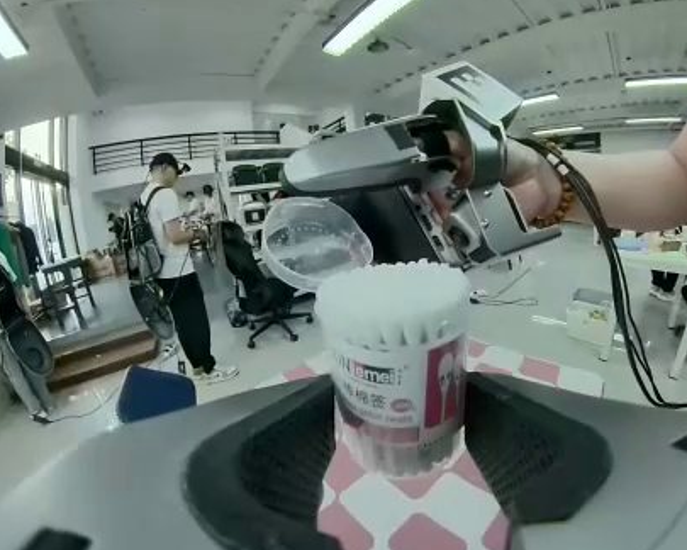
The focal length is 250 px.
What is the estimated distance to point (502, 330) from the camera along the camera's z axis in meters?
1.962

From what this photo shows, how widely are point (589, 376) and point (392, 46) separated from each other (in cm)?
346.1

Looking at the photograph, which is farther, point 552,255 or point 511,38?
point 552,255

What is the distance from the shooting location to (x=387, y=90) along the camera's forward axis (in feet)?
11.761

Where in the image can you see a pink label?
[394, 370]

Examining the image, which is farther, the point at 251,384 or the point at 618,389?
the point at 251,384

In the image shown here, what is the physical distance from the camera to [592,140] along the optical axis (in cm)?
378.1

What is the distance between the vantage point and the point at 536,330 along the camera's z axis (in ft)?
5.969

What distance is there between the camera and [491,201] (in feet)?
0.460

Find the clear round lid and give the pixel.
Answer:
(314, 240)

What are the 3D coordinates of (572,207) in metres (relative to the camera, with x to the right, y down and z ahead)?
(0.192, -0.055, 0.158)

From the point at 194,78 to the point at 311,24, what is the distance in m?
1.837

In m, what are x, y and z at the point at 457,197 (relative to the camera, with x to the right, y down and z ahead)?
(0.073, -0.051, 0.151)

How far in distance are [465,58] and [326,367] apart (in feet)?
12.477

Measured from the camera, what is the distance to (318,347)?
2.267 metres

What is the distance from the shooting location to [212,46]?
2.002 metres

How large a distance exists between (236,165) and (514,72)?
4.056m

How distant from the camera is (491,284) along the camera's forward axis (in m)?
2.861
